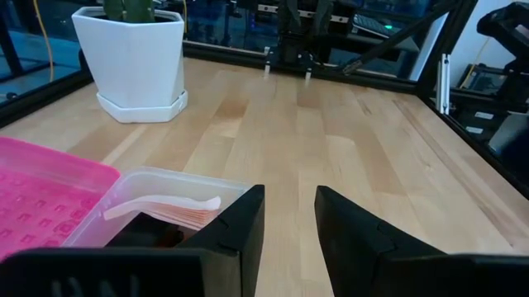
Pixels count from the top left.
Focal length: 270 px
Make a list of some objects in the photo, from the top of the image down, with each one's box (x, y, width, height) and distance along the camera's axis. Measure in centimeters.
white flower pot: [72, 7, 116, 116]; 34.5 cm
pink plastic basket: [0, 137, 120, 123]; 23.9 cm
clear plastic container: [63, 167, 187, 81]; 18.4 cm
black plastic object: [105, 213, 79, 35]; 18.2 cm

